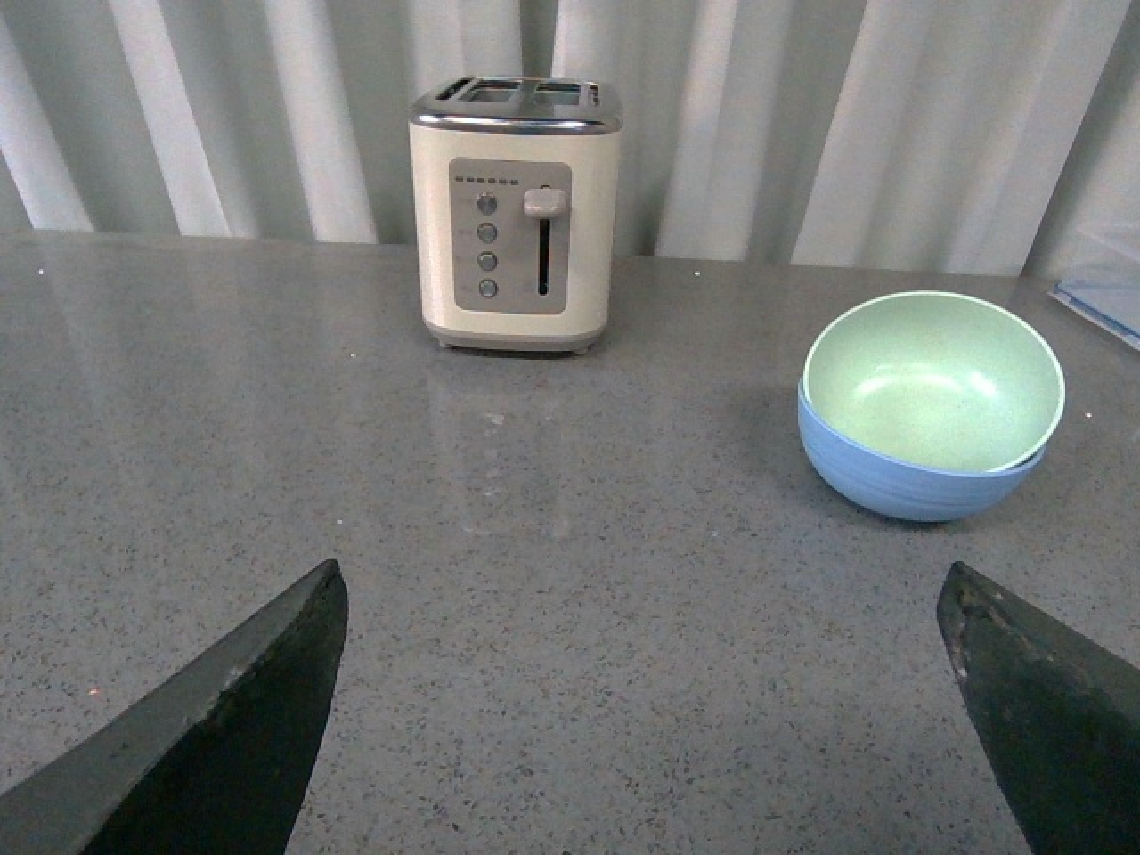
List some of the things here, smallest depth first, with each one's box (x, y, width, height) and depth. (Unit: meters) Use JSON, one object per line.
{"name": "blue bowl", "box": [798, 383, 246, 139], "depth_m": 0.372}
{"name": "light green bowl", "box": [803, 292, 262, 180], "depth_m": 0.448}
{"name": "cream toaster", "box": [410, 77, 212, 274], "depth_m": 0.480}
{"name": "white curtain", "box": [0, 0, 1140, 276], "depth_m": 0.722}

